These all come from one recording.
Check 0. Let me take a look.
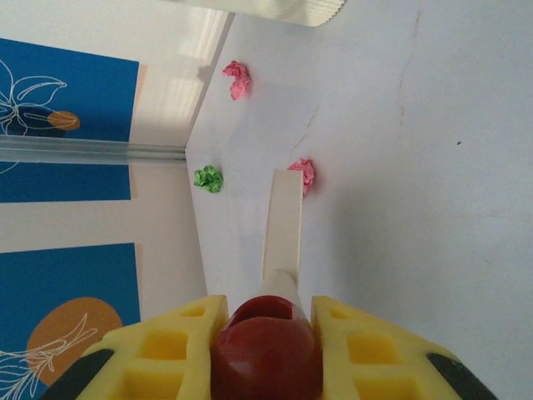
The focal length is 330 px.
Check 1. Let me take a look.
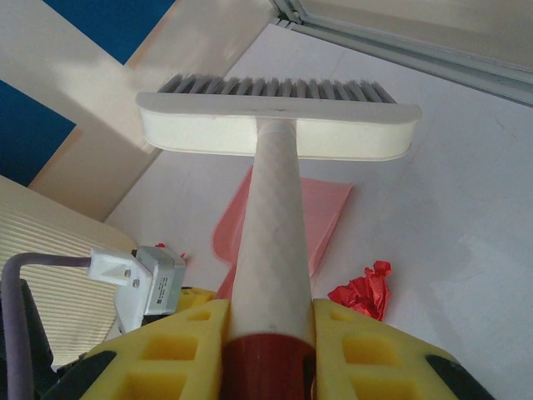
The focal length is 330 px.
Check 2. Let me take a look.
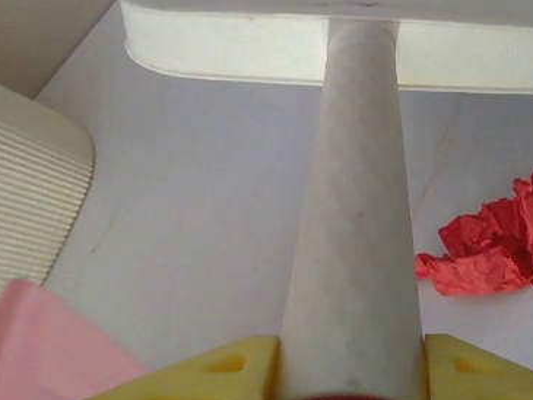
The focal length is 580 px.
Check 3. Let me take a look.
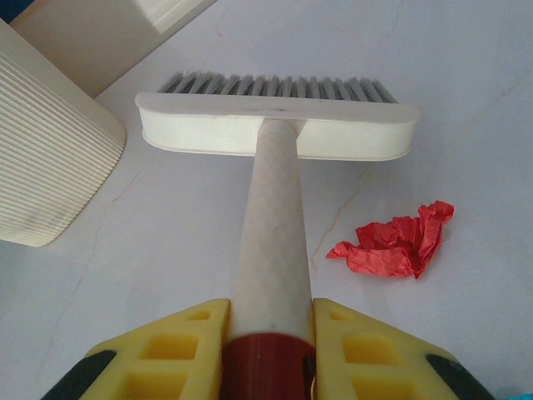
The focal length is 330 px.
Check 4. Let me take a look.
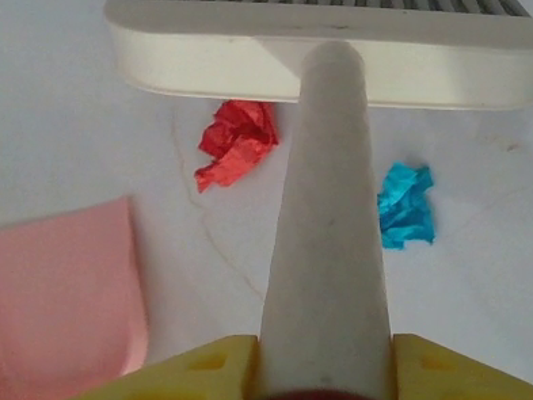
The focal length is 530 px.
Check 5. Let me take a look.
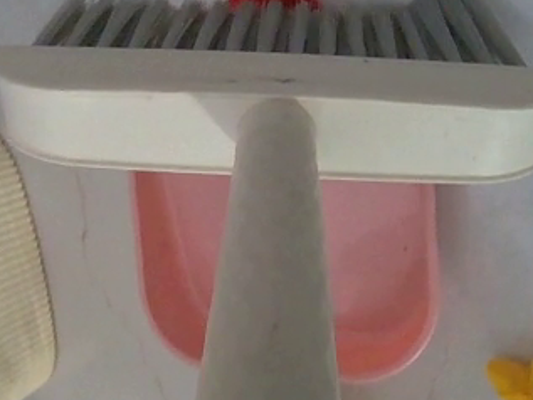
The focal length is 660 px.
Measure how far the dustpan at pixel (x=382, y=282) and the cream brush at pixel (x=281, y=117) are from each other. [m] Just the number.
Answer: 0.146
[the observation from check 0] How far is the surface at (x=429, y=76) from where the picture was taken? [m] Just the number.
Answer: 0.223
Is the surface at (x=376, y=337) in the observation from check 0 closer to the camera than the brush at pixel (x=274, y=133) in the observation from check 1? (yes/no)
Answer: Yes.
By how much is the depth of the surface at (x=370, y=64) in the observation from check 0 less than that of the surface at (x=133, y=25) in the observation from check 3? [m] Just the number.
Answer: 0.224
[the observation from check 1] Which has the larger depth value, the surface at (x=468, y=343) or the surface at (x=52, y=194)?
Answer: surface at (x=52, y=194)
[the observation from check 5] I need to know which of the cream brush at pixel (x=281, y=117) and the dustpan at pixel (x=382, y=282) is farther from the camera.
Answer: dustpan
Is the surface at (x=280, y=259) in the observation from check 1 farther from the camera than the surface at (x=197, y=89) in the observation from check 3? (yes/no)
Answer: No.
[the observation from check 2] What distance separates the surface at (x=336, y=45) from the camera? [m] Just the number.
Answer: 0.149
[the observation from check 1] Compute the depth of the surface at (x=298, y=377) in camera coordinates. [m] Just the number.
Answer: 0.070
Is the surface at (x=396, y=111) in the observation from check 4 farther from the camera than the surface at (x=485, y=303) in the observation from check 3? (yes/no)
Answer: Yes.
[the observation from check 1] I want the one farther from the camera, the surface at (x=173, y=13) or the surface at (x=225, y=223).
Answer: surface at (x=173, y=13)
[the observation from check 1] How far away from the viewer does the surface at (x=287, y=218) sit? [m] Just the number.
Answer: 0.106
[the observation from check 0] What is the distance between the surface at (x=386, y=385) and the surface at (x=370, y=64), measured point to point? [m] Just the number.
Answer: 0.263
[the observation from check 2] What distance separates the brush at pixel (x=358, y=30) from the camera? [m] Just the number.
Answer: 0.150
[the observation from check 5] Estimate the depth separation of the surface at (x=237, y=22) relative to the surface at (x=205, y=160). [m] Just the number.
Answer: 0.031
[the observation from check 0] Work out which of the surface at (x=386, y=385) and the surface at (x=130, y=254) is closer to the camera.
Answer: surface at (x=386, y=385)
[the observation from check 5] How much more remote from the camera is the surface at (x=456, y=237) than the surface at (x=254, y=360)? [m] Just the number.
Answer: 0.168
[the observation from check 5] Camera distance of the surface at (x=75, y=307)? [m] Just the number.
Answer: 0.399
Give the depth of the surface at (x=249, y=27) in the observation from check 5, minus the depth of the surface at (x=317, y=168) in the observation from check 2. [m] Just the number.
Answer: 0.088
